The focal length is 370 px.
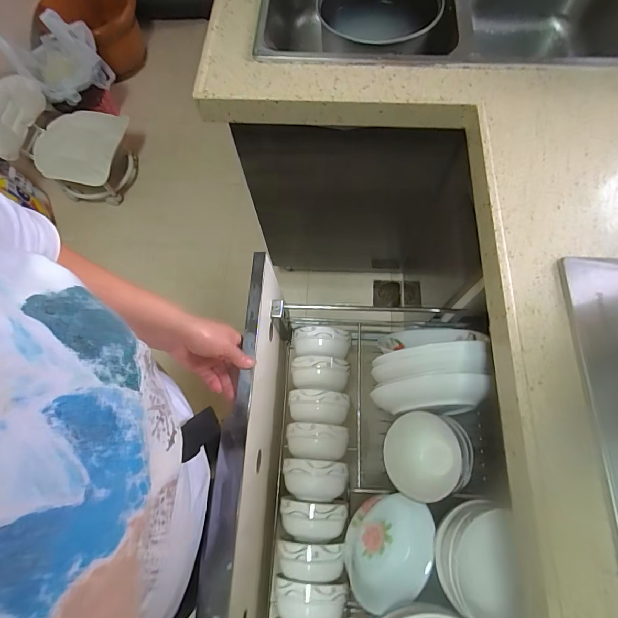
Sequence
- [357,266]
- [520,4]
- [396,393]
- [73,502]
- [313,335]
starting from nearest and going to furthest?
[73,502] → [396,393] → [313,335] → [520,4] → [357,266]

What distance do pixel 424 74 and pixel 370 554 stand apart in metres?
0.78

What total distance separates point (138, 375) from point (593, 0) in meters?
1.09

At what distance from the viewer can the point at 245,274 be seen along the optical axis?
4.457 ft

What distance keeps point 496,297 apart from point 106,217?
149.5 cm

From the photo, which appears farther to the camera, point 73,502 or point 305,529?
point 305,529

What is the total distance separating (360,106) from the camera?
22.03 inches

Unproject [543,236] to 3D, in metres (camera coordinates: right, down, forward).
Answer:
(0.312, -0.097, 0.477)

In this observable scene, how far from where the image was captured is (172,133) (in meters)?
1.52

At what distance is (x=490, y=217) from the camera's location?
491mm

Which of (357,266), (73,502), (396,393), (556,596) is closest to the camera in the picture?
(73,502)

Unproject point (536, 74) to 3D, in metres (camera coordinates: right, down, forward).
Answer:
(0.374, -0.385, 0.573)

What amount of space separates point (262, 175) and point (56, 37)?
127.6 centimetres

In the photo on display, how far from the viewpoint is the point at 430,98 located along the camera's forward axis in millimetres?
553

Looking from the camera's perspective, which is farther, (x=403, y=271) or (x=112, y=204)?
(x=112, y=204)

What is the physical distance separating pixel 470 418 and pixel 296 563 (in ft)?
1.17

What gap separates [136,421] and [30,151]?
1570mm

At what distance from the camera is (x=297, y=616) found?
0.54m

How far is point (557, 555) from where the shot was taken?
0.37 m

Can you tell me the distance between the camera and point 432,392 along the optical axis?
1.727 feet

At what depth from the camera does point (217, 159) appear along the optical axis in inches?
57.55

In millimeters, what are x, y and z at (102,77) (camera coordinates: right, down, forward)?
(-872, -982, 1511)

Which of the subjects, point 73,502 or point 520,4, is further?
point 520,4
